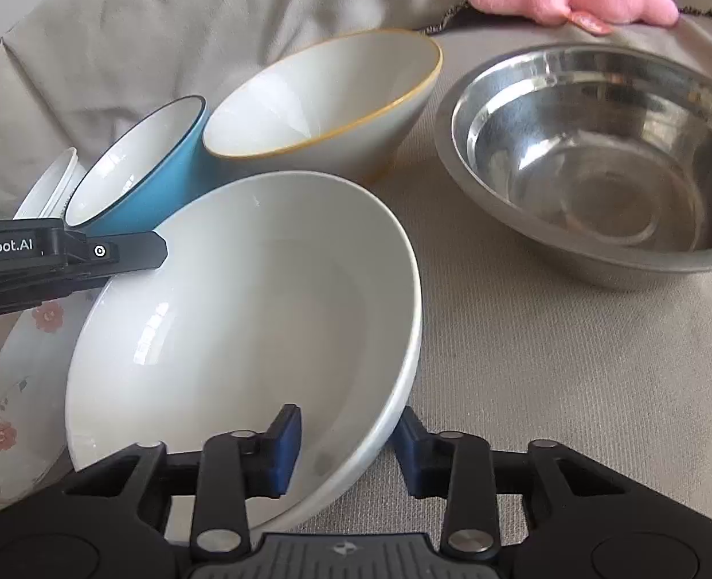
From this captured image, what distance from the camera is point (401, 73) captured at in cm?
25.2

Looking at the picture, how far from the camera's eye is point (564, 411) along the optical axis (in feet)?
0.487

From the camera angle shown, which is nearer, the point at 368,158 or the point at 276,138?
the point at 368,158

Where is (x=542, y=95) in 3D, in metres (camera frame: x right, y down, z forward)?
(0.103, -0.108, 0.204)

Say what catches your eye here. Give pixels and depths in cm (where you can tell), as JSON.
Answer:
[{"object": "yellow-rimmed bowl", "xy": [328, 99], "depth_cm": 29.1}, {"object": "steel bowl", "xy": [619, 168], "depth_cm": 20.0}, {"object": "blue bowl", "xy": [150, 174]}, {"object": "beige sofa cover", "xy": [596, 386], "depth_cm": 14.9}, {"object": "floral plate", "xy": [30, 386], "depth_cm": 26.8}]

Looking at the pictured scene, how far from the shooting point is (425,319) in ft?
0.646

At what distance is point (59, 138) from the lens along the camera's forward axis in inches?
19.63

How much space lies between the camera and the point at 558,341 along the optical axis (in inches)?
6.52

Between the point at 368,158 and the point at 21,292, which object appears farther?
the point at 368,158

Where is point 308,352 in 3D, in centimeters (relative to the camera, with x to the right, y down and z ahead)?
(-1.8, 2.3, 16.0)

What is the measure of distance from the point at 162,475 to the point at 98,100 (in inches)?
22.33

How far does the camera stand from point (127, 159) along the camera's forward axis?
32.3 cm

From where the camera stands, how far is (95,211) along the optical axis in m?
0.297

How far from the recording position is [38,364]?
277mm

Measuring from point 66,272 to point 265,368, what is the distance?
9.0cm

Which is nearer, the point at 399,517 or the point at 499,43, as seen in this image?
the point at 399,517

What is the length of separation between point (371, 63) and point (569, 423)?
25.5cm

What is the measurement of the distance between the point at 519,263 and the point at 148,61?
1.615 ft
